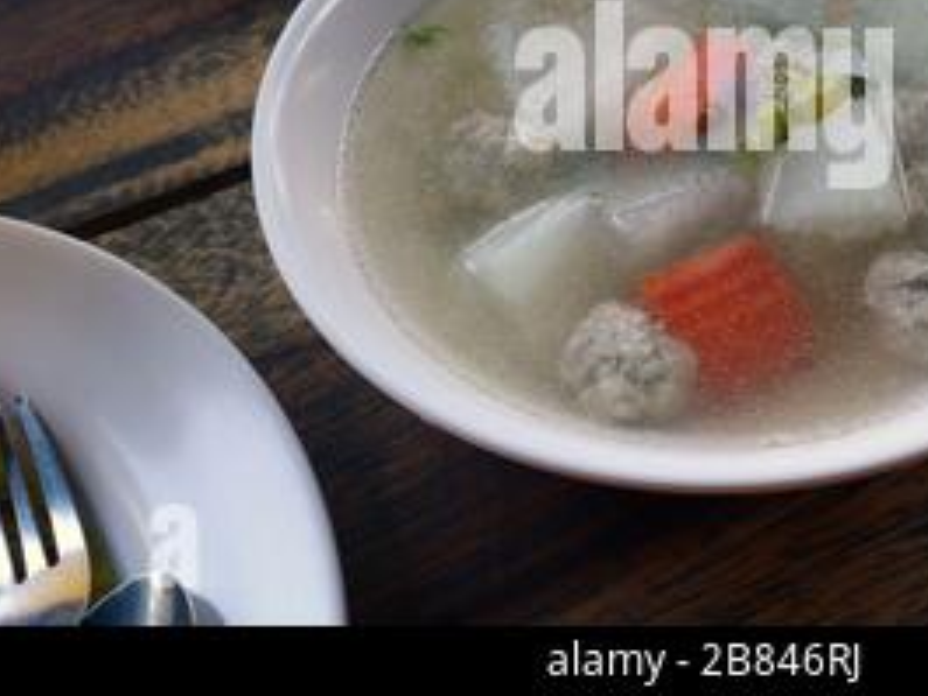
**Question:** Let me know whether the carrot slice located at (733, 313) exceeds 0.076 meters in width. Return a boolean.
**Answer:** False

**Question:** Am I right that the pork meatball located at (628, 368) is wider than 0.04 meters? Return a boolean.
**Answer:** False

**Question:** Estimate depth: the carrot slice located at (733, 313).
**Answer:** Around 0.506 meters.

